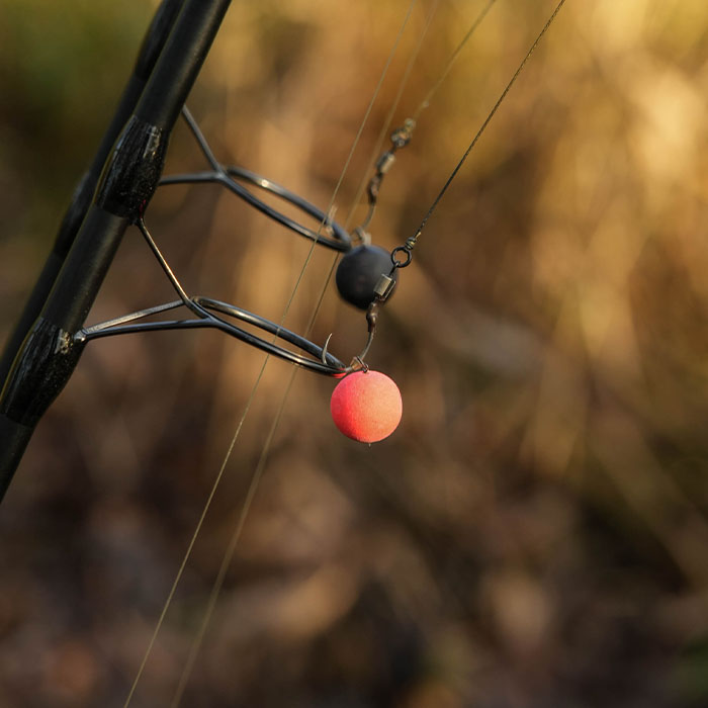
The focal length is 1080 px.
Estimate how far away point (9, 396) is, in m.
0.22
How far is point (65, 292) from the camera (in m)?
0.21
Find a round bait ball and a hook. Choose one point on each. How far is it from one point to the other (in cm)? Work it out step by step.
Round bait ball: pixel (366, 406), depth ≈ 21.9 cm
Hook: pixel (368, 341), depth ≈ 21.9 cm
Offset in the image plane ≈ 1.3 cm
Depth offset = 21.9 - 21.9 = 0.0 cm
Distance = √(offset in the image plane² + depth offset²) = √(1.3² + 0.0²) = 1.3 cm
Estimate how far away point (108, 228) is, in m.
0.21
